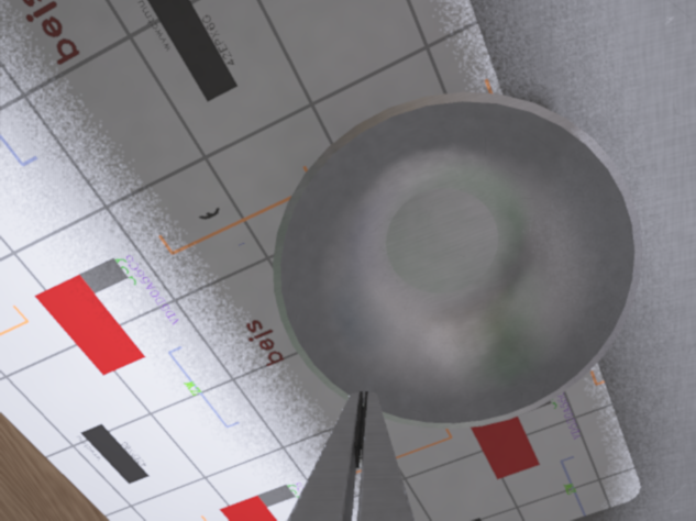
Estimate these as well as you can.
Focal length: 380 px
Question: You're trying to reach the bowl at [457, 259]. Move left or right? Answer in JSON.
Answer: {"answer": "right"}

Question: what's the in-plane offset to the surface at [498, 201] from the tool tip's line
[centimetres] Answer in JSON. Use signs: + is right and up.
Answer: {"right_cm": 6.0, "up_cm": 3.7}

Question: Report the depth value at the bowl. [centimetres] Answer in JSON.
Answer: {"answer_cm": 19.7}

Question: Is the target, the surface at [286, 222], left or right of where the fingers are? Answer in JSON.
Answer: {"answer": "left"}

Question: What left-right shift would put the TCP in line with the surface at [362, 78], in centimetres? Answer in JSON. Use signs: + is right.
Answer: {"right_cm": -0.5}

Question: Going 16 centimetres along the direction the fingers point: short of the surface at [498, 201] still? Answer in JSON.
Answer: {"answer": false}

